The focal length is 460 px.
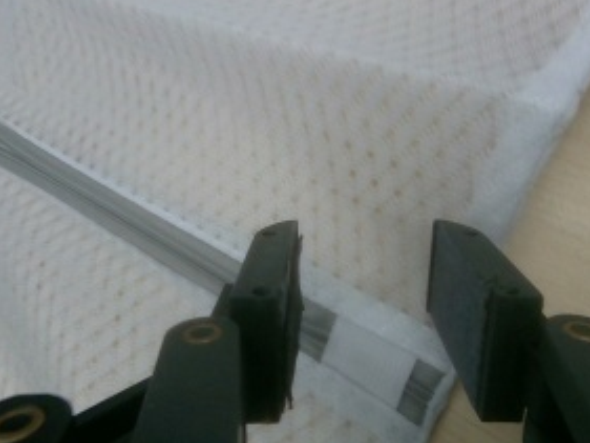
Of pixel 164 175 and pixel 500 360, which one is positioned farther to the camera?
pixel 164 175

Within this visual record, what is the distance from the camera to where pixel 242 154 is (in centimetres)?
16.6

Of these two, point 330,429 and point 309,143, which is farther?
point 309,143

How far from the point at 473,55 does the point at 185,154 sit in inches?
4.20

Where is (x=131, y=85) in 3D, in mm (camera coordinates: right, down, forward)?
(-67, -56, 193)

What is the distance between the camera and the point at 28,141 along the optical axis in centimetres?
20.7

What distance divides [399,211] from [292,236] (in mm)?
48

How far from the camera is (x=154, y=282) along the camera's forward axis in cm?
16.7

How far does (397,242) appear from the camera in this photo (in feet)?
0.42

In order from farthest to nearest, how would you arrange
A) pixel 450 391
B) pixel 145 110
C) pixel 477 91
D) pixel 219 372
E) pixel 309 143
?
pixel 145 110 → pixel 309 143 → pixel 477 91 → pixel 450 391 → pixel 219 372

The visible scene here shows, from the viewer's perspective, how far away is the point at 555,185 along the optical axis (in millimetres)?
118

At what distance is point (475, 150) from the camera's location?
4.81 inches

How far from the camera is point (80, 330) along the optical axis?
0.556 ft

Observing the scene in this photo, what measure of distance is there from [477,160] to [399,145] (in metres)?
0.03

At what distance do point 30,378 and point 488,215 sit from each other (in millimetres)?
167

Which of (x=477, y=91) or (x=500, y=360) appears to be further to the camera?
(x=477, y=91)

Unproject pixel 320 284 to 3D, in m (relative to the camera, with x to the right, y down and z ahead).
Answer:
(0.008, 0.019, 0.136)

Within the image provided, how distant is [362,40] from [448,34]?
0.03 metres

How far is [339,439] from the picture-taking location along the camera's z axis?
11.8 cm

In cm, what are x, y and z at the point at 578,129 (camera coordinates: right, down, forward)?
(8.0, -2.6, 12.4)

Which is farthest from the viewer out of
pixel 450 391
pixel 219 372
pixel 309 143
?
pixel 309 143

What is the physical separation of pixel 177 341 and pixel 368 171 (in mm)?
90

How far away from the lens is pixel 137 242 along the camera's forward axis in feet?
0.57
